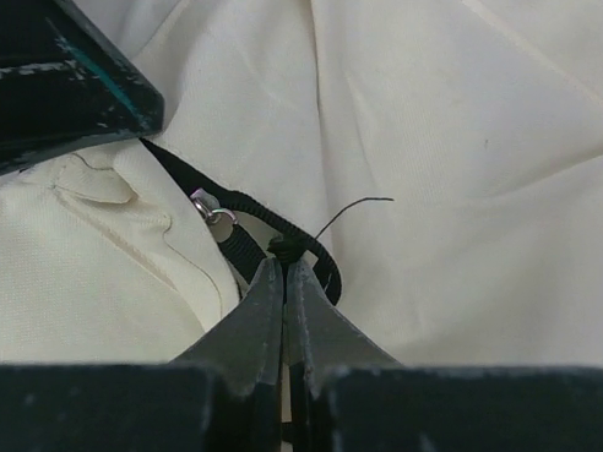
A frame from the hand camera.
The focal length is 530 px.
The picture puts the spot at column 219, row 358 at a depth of 3.2 in.
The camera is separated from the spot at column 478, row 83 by 8.9 in.
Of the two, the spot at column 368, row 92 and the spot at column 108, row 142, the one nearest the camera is the spot at column 108, row 142.
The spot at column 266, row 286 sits 4.7 in from the camera.
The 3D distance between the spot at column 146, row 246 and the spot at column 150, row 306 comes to 1.0 in.
